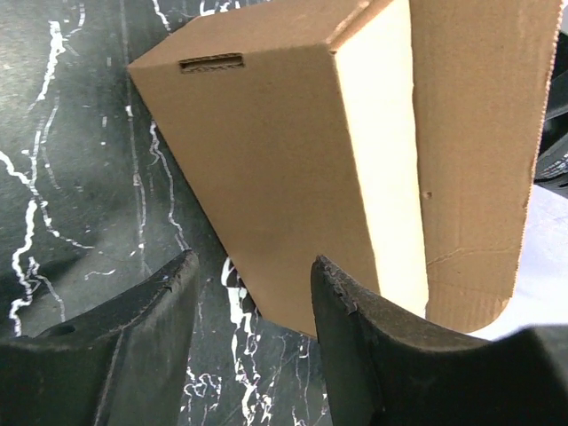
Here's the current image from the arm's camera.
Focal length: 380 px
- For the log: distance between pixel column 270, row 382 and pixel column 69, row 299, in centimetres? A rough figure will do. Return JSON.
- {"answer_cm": 19}
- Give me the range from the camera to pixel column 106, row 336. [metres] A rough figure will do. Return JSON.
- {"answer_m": 0.07}
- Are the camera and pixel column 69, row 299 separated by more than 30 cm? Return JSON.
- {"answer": false}
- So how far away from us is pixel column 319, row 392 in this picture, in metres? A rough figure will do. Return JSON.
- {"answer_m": 0.37}
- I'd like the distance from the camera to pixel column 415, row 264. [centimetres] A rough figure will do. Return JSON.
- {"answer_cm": 21}
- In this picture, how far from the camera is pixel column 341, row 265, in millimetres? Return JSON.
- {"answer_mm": 168}
